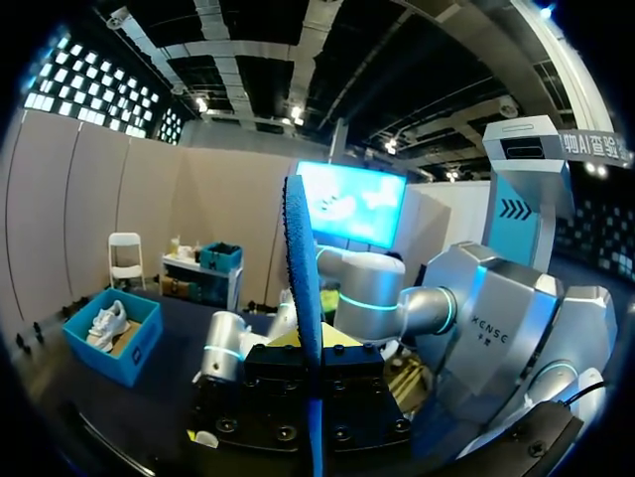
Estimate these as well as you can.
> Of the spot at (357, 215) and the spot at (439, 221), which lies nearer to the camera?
the spot at (357, 215)
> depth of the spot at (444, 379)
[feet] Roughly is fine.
1 ft
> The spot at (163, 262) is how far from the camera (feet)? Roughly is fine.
5 ft
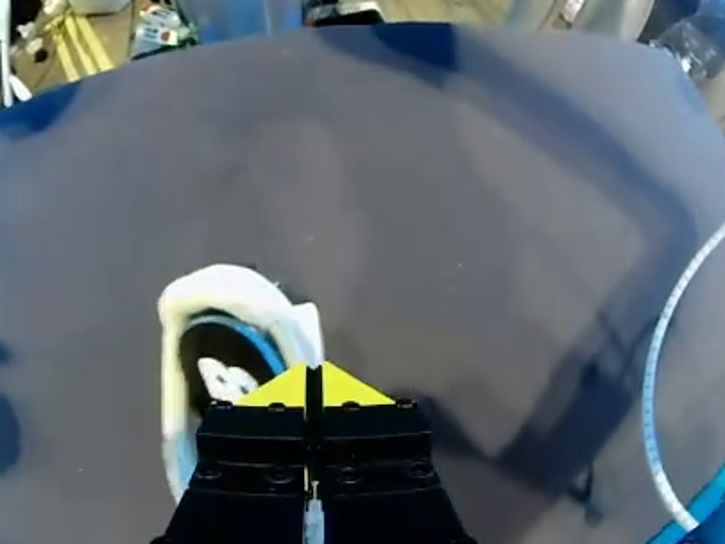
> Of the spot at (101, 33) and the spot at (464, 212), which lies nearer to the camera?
the spot at (464, 212)
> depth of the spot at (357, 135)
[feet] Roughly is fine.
1 ft
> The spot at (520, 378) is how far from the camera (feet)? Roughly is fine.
1 ft
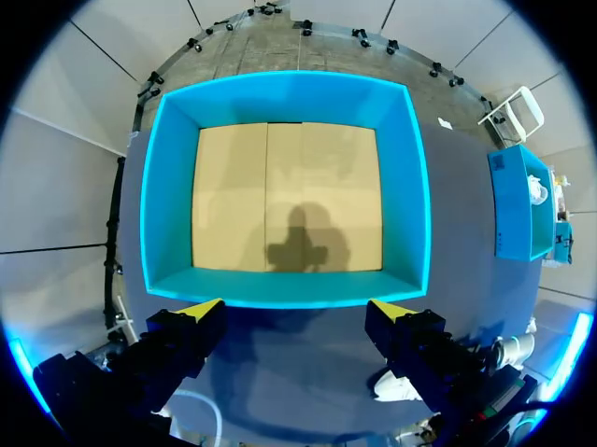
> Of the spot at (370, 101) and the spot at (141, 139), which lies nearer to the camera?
the spot at (370, 101)
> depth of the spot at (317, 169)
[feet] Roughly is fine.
1 ft
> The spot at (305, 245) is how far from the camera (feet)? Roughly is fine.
1 ft
